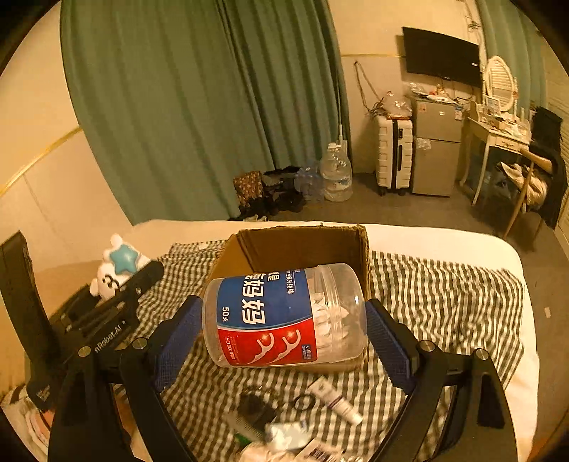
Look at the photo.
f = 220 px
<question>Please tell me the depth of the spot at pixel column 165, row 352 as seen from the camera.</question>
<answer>6.8 centimetres</answer>
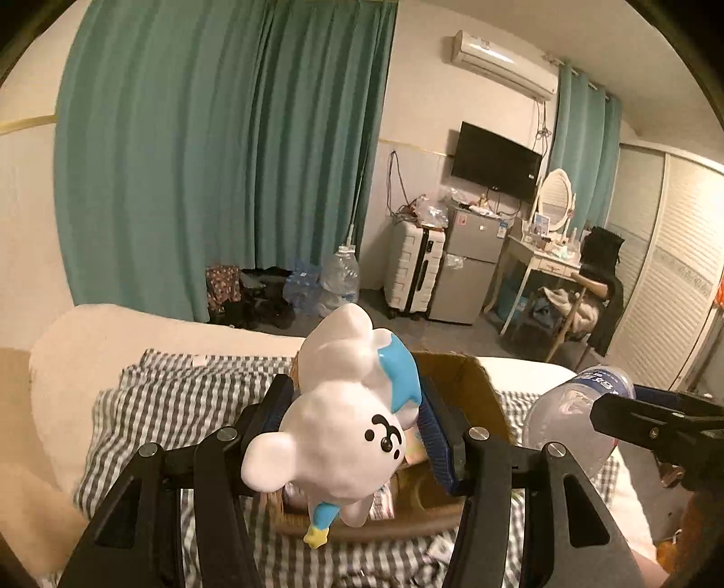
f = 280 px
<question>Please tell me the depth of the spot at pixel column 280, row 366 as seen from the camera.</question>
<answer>50.0 centimetres</answer>
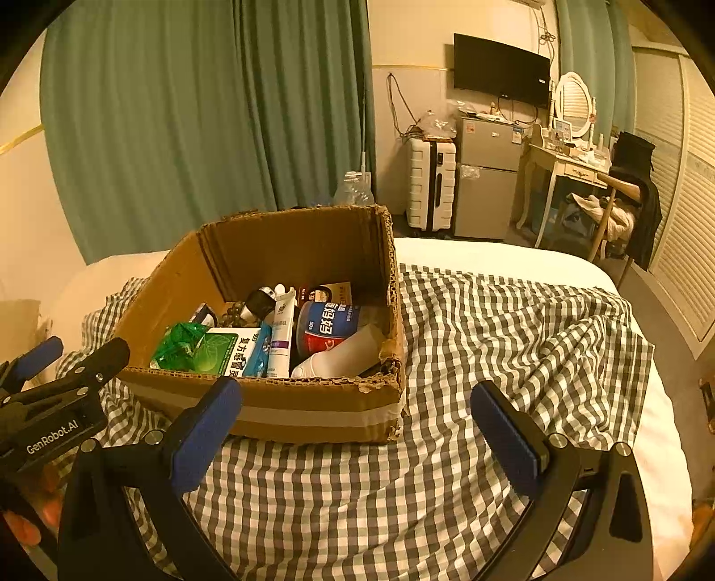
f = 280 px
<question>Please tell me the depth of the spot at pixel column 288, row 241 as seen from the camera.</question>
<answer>34.4 centimetres</answer>
